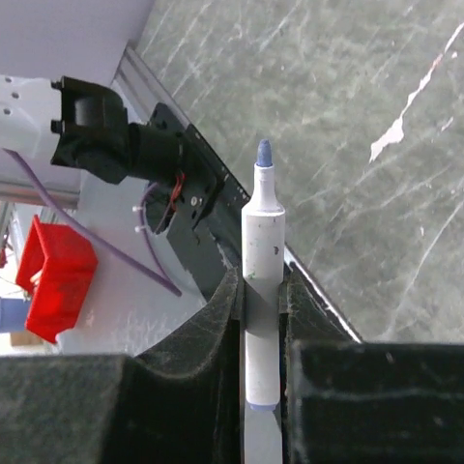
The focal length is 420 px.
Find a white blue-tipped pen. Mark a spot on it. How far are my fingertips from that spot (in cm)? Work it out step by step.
Where the fingertips would meet: at (270, 282), depth ≈ 14.9 cm
White blue-tipped pen: at (263, 212), depth ≈ 11.5 cm
Forward = object depth - fingertip depth = 11.5 - 14.9 = -3.4 cm
Right of the fingertips ≈ -0.1 cm
Down from the fingertips ≈ -2.4 cm
Total distance = √(forward² + right² + down²) = √((-3.4)² + (-0.1)² + (-2.4)²) = 4.2 cm
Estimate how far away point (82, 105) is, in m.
0.404
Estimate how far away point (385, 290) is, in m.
0.301
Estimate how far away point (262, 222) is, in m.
0.115
